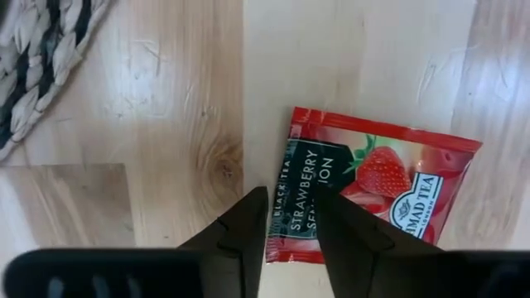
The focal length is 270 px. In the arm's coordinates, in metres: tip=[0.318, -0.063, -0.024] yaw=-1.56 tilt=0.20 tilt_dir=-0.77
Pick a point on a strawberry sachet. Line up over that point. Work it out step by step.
Strawberry sachet: at (392, 165)
Where the gripper would land: (291, 198)
Offset right in the image ≈ 0.032 m
Offset up in the image ≈ 0.018 m
Image right, in the arm's axes = (cos(yaw), sin(yaw)) = (cos(-1.56), sin(-1.56)) = (0.011, -1.000)
Image up, in the arm's axes = (-sin(yaw), cos(yaw)) = (1.000, 0.011)
Move = offset right × image right + offset up × image up = 0.032 × (0.011, -1.000) + 0.018 × (1.000, 0.011) = (0.018, -0.032) m
Goal = tip + move = (0.318, -0.063) + (0.018, -0.032) = (0.336, -0.095) m
Length of the move = √(0.018² + (-0.032)²) = 0.037 m
Lined up to begin with (within 0.02 m)? 0.037 ≥ 0.02, so no
